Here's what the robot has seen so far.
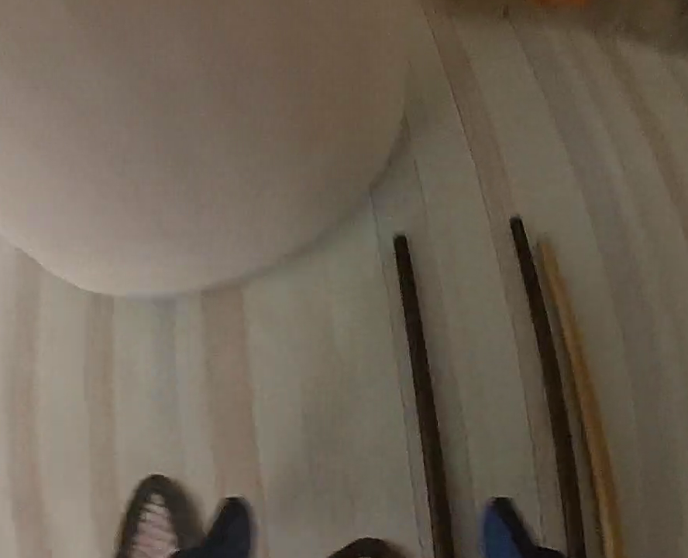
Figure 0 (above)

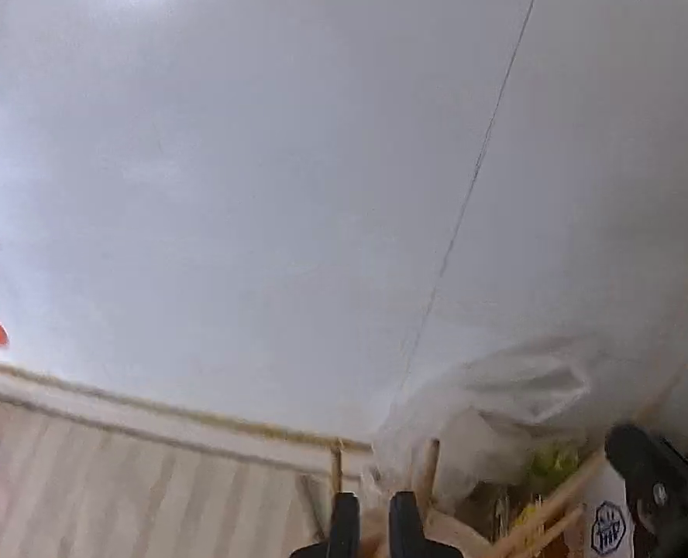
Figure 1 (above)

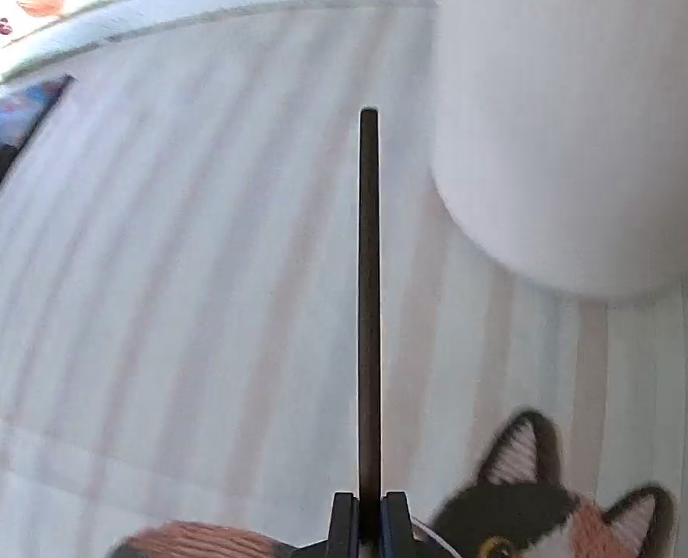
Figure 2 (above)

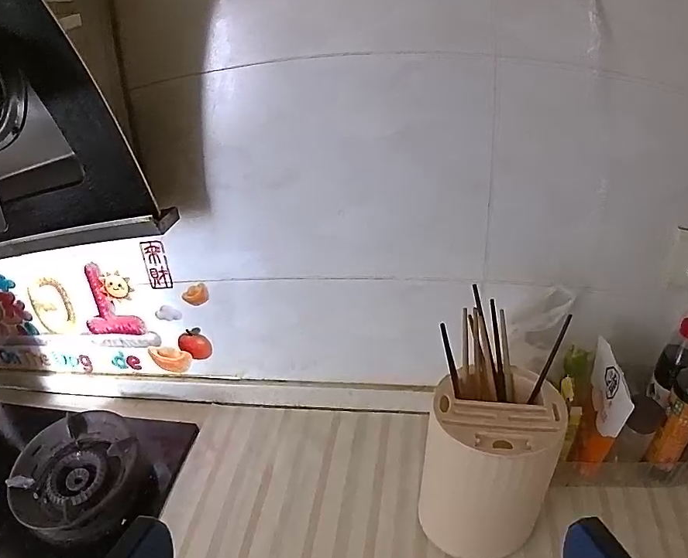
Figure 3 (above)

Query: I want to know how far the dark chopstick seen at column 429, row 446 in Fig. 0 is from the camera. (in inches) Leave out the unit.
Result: 5.3
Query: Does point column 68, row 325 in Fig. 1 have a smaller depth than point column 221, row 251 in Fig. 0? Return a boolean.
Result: false
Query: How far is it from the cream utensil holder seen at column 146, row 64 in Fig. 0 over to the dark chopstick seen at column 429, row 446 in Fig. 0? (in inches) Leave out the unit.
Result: 4.9
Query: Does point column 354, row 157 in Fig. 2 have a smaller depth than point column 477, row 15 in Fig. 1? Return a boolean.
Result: false
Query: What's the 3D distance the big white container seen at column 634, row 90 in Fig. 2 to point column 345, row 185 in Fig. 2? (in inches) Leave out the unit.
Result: 7.0
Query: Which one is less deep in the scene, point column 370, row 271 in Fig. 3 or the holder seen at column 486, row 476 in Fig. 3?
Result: holder seen at column 486, row 476 in Fig. 3
